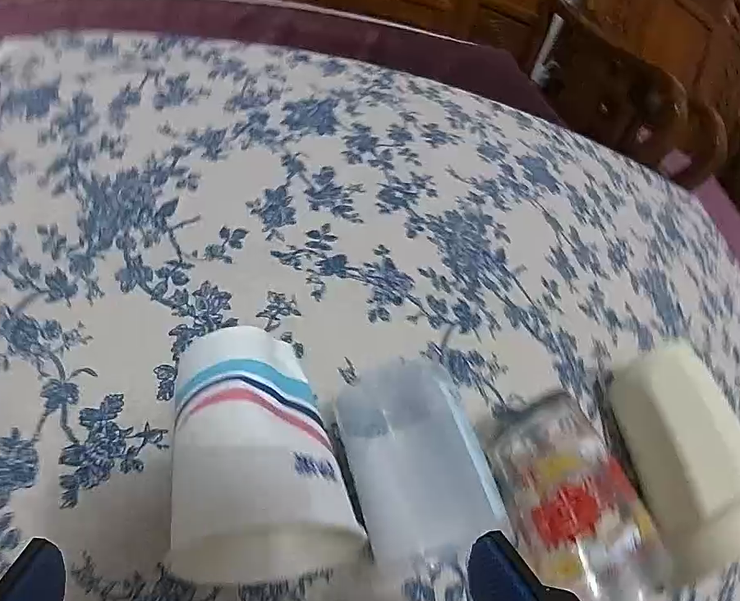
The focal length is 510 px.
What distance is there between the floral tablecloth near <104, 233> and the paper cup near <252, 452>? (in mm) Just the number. 187
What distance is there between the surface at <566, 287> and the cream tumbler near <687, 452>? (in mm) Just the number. 172
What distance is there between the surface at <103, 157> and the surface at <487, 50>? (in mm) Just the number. 1058
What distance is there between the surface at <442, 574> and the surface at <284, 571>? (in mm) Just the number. 76
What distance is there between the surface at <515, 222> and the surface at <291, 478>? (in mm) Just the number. 323
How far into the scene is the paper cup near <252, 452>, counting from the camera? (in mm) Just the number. 151
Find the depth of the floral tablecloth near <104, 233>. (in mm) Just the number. 265
